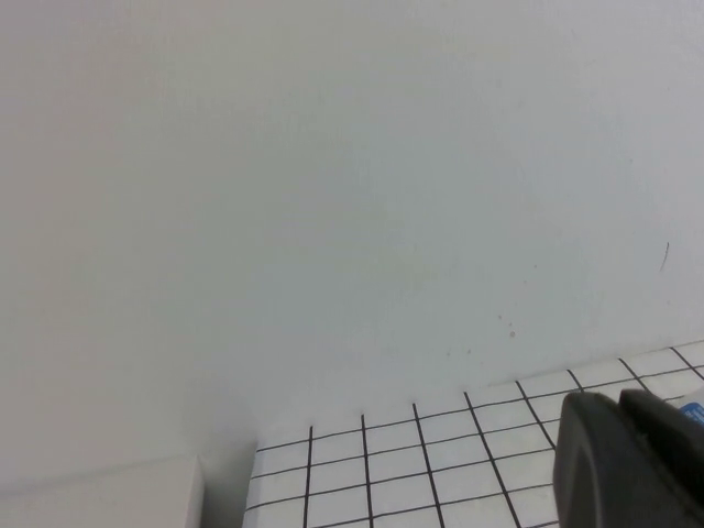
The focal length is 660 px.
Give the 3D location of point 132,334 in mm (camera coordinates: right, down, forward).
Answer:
(-190, 55, 590)

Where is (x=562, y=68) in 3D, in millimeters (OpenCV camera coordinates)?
(172, -164, 535)

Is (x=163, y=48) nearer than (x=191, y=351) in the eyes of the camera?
Yes

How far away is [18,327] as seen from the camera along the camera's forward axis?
57.9 cm

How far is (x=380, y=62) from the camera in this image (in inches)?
20.57

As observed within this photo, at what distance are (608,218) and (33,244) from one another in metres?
0.490

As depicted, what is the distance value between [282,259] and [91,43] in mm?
222

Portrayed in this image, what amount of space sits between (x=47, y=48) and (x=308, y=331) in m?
0.307

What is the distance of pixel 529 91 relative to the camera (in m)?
0.540

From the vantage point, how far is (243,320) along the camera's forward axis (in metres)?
0.592

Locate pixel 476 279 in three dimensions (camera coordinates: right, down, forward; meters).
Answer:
(0.116, 0.006, 0.595)

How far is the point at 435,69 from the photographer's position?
20.78 inches

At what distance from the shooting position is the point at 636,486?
80 millimetres

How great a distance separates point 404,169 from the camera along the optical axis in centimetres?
55.5

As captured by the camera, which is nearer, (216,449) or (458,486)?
(458,486)

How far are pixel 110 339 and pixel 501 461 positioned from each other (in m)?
0.348

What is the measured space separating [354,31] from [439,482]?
0.355 metres

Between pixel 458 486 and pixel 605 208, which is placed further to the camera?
pixel 605 208

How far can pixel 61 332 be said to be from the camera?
584 mm

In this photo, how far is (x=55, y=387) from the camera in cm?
60.2

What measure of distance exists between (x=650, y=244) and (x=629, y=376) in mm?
120
